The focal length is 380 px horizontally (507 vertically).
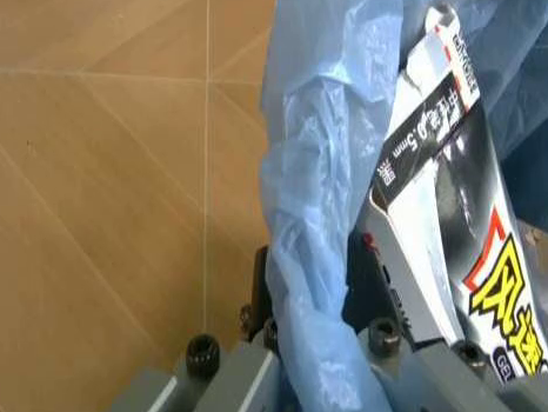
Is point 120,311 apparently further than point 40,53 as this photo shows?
No

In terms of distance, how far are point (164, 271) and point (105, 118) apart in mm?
222

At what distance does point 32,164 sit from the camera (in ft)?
1.752

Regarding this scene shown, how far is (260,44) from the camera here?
0.709 m

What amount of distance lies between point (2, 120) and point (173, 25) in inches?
11.66

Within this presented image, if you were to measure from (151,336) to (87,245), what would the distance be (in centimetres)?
12.9

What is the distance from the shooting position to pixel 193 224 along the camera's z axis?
1.725 ft

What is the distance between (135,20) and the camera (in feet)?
2.277

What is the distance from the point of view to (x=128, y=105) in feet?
1.982

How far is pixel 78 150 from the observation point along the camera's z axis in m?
0.554

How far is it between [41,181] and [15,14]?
28.3cm

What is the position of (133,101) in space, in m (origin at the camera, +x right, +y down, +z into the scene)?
(-0.222, -0.122, 0.609)

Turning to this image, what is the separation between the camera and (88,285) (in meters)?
0.468

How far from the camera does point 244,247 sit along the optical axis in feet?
1.704

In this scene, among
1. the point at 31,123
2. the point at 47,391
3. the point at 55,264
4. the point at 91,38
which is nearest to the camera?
the point at 47,391

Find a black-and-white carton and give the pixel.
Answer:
(452, 234)

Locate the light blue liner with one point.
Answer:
(316, 340)

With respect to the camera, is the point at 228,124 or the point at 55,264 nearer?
the point at 55,264

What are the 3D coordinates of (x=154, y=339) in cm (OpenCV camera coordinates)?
(-14.3, 12.0, 44.8)
